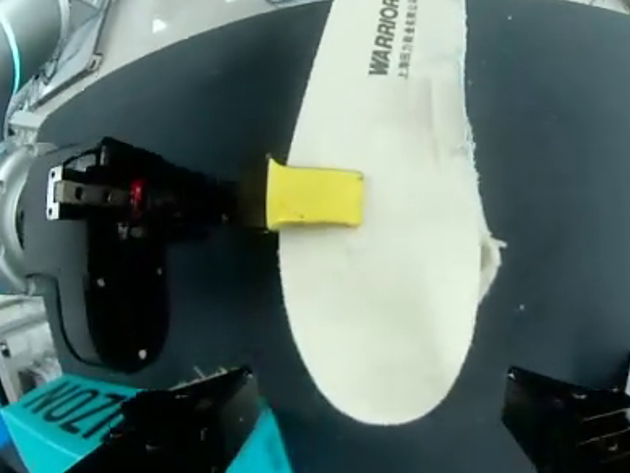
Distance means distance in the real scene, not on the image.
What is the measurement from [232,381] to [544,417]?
3.34 inches

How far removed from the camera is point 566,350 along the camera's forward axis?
24.9 centimetres

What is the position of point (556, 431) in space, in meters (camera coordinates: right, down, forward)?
(0.055, 0.047, 0.056)

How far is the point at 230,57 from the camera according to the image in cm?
31.5

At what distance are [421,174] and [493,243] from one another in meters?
0.08

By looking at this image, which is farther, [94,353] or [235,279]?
[235,279]

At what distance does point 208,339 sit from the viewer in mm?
337

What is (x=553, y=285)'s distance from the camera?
251mm

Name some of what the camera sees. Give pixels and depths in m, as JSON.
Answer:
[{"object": "insole", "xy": [386, 182], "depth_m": 0.136}]

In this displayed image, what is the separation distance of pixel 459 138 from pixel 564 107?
0.21 m

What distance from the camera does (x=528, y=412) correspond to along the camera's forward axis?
7.2cm

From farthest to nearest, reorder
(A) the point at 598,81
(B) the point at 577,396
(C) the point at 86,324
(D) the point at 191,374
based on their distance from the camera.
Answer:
1. (D) the point at 191,374
2. (A) the point at 598,81
3. (C) the point at 86,324
4. (B) the point at 577,396

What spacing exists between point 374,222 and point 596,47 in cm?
32.7

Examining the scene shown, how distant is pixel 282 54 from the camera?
30.1 cm

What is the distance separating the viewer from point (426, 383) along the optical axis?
126 millimetres

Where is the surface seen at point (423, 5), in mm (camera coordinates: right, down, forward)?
(48, -117, 137)

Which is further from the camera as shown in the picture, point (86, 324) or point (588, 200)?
point (588, 200)

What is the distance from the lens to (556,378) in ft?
0.83
